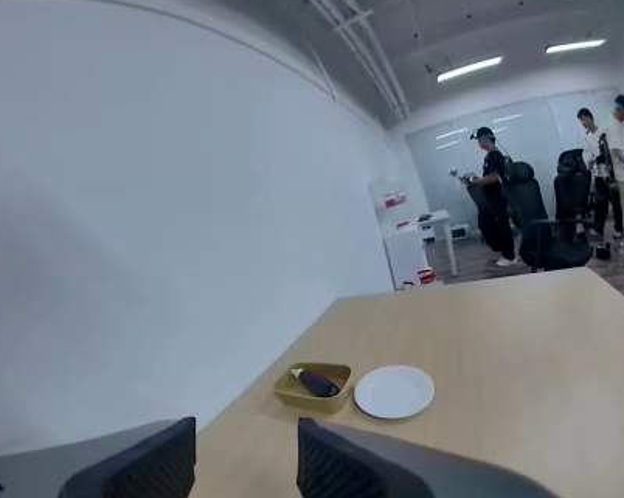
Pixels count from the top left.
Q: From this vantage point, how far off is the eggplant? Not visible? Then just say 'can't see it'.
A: 449 mm
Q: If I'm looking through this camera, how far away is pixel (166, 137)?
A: 539 mm
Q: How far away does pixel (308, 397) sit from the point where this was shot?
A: 408 mm
